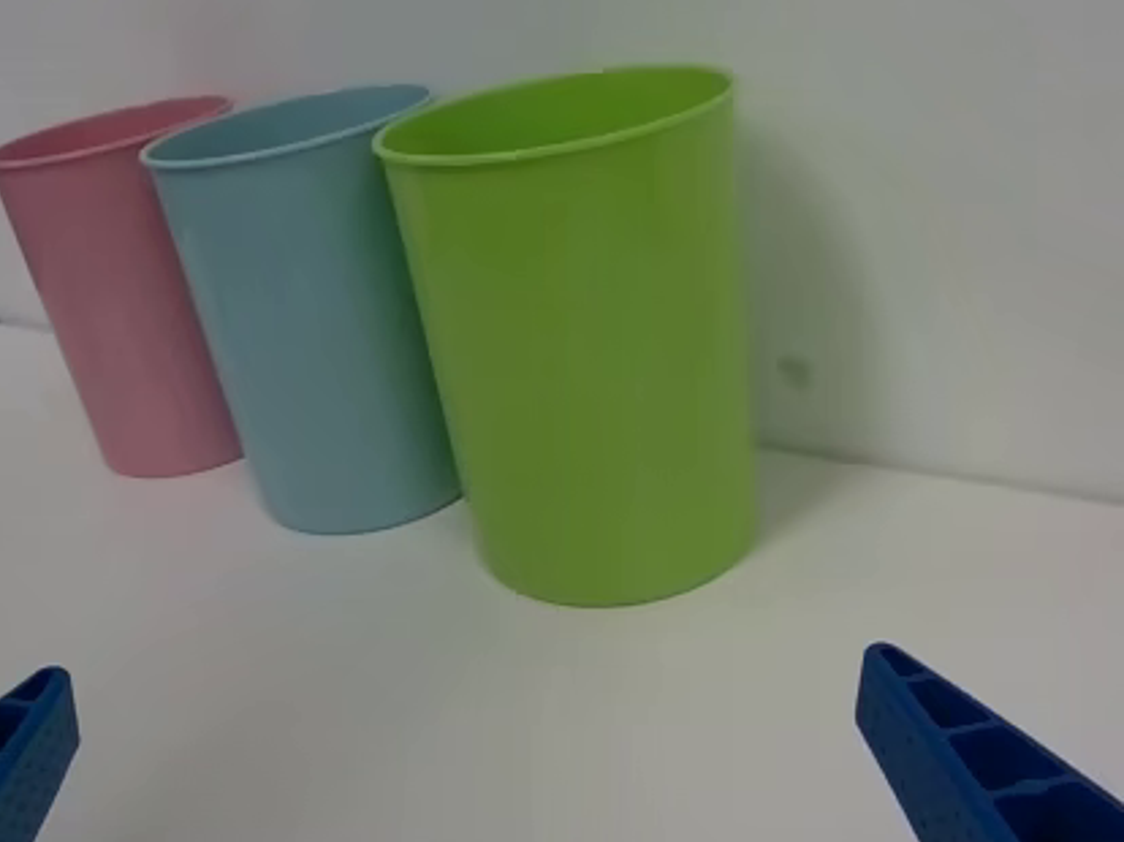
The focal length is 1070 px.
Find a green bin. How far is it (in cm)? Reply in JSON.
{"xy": [595, 338], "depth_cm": 44.7}
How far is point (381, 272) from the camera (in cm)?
54.6
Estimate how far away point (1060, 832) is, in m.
0.12
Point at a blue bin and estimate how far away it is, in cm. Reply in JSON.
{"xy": [308, 308], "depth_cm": 54.7}
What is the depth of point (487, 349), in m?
0.47
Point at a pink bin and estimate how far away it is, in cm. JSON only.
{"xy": [107, 297], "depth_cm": 66.0}
